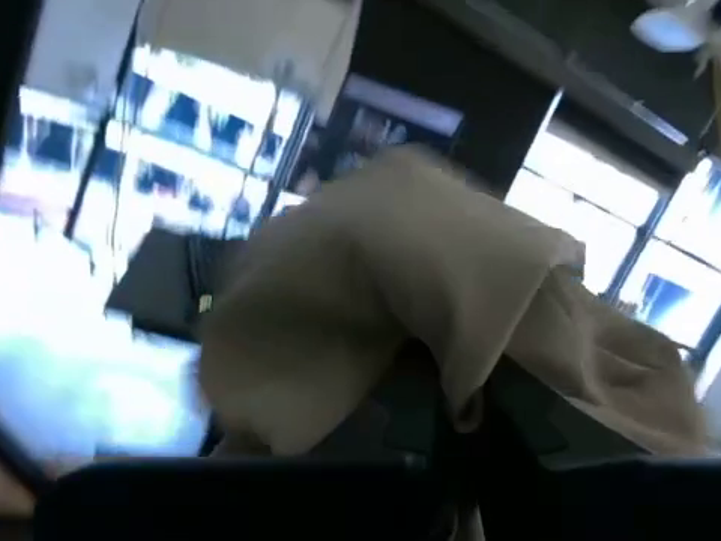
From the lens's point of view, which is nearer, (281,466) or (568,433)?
(281,466)

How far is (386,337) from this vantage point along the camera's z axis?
0.093m

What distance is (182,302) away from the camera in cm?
106.3

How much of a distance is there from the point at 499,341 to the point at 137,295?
1.078 metres

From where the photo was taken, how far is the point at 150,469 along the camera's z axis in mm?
37

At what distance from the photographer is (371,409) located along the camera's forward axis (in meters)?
0.071

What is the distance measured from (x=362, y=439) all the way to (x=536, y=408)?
0.026 metres

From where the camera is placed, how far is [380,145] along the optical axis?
132.67 inches

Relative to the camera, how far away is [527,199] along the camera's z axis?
149.41 inches

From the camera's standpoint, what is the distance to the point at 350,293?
0.309 ft

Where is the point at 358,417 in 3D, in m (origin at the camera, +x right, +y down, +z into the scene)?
(0.000, 0.021, 0.068)

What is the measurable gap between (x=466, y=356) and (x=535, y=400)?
1.4 cm

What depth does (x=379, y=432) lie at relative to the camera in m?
0.064

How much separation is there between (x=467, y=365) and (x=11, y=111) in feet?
1.857

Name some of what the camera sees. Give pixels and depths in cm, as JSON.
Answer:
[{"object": "beige garment", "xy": [472, 382], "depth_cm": 8.2}]

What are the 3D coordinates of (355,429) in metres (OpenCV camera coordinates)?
(-0.001, 0.021, 0.065)
